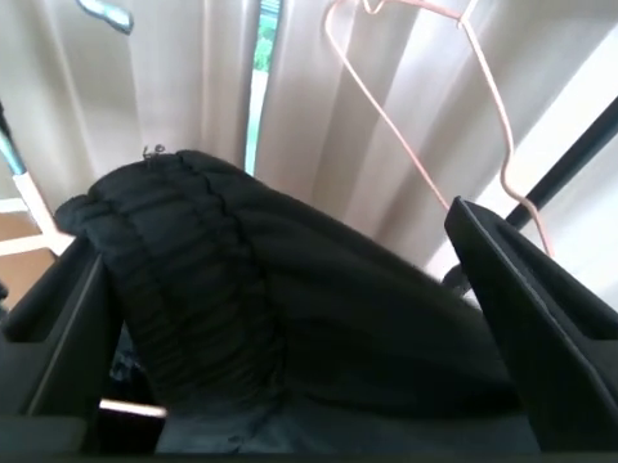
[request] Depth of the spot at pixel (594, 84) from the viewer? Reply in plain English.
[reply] Depth: 51.1 centimetres.
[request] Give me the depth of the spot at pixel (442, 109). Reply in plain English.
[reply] I'd estimate 61.0 centimetres.
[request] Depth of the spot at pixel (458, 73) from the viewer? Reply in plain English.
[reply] 56.1 centimetres, roughly.
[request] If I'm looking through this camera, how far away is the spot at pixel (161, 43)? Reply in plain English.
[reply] Maybe 62.0 centimetres.
